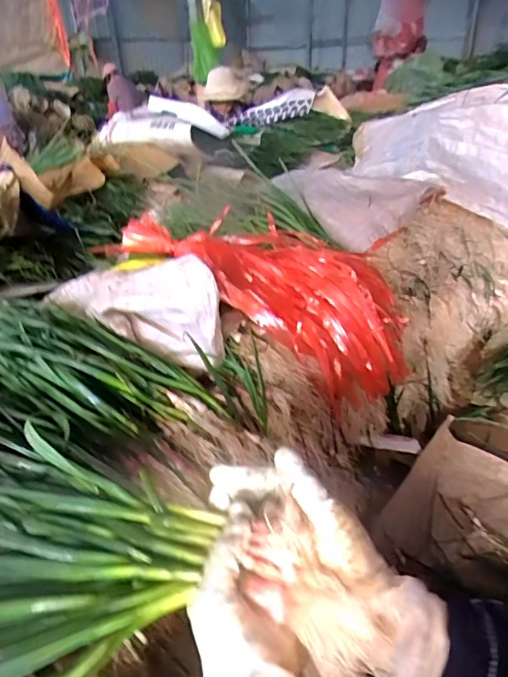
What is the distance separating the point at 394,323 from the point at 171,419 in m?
0.456

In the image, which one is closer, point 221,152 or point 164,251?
point 164,251

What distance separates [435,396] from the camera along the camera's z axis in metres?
1.349

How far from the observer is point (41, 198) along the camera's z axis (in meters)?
1.166

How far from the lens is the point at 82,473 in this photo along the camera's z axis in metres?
0.385

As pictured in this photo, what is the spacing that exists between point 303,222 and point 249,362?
0.374 metres

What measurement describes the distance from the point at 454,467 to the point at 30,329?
0.977 meters

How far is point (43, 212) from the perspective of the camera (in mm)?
1267

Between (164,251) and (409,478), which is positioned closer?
(164,251)

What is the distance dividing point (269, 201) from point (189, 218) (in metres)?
0.181

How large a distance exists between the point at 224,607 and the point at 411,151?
123.3cm

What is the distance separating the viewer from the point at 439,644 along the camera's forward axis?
0.294 meters

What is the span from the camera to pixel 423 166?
3.909 feet

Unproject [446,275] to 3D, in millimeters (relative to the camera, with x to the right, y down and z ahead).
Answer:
(518, -170, 1252)

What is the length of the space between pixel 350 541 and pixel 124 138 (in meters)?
1.608

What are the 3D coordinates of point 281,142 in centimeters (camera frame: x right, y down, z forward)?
(10.7, -75.4, 179.6)

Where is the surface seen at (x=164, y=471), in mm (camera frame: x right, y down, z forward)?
(-109, 161, 566)

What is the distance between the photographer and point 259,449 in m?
0.640

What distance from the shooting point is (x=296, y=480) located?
1.122 feet

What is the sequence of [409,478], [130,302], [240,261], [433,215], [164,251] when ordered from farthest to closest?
[433,215] → [409,478] → [164,251] → [240,261] → [130,302]

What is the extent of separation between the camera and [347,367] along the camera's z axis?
79.4cm

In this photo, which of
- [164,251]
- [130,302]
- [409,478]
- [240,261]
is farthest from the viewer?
[409,478]

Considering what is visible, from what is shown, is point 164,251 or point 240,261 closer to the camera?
point 240,261
